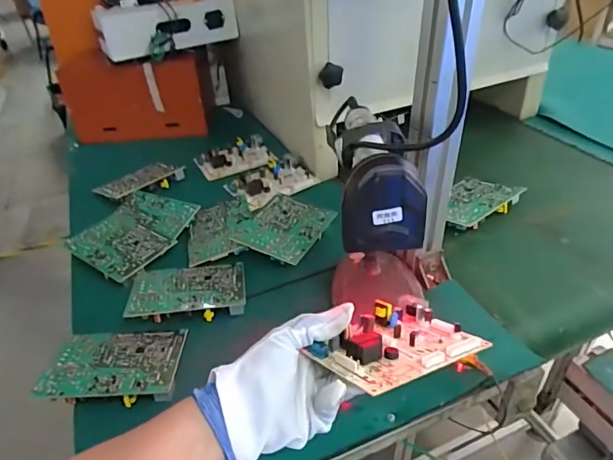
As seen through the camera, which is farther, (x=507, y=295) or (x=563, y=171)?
(x=563, y=171)

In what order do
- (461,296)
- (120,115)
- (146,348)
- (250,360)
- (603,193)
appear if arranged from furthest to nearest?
1. (120,115)
2. (603,193)
3. (461,296)
4. (146,348)
5. (250,360)

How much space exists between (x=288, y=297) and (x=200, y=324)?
0.373 feet

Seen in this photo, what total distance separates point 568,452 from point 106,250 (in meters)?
0.62

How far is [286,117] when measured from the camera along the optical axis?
0.95 meters

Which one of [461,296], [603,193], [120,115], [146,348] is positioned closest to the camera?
[146,348]

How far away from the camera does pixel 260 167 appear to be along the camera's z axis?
0.80m

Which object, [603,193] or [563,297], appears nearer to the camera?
[563,297]

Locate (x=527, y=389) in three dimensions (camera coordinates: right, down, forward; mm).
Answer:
(226, 164, 483)

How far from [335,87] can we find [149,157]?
1.581 ft

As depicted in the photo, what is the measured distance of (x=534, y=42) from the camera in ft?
2.65

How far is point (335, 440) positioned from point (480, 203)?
406mm

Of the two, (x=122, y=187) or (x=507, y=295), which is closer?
(x=507, y=295)

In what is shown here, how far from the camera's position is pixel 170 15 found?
0.84 meters

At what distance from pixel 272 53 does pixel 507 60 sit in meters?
0.43

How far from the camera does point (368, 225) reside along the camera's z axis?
15.93 inches

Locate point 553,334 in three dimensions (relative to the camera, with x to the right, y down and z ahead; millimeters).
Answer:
(276, 117, 529)

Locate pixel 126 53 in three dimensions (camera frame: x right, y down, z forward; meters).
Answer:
(-0.346, -0.339, 0.865)

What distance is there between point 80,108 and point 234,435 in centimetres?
80.6

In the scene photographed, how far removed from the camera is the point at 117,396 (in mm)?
438

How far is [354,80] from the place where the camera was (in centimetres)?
70.6

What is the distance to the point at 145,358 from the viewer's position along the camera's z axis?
0.48 meters

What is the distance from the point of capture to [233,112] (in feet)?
3.36
